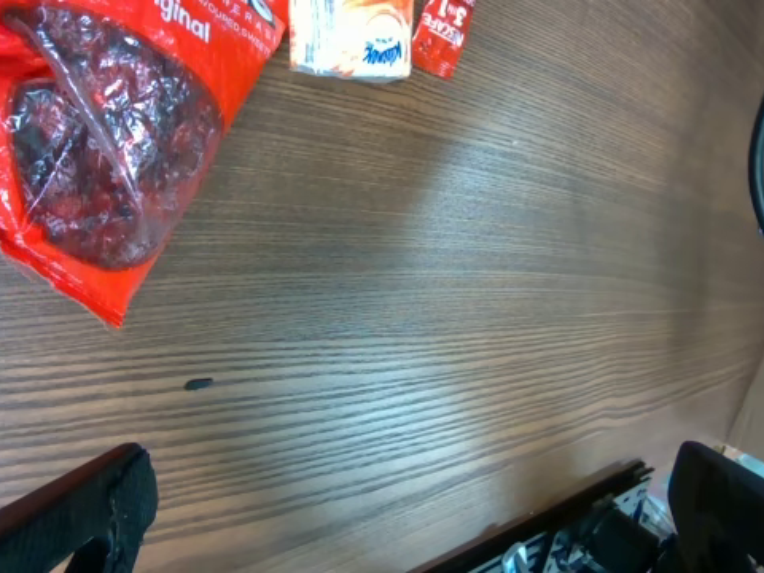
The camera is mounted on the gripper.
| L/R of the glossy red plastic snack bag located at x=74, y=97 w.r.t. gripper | Left. |
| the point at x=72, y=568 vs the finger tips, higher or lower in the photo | Lower. |
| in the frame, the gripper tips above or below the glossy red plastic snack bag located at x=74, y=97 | Below. |
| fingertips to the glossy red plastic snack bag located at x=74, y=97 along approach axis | 0.075m. |
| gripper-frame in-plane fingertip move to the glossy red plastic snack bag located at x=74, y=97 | 0.090m left, 0.058m up. |
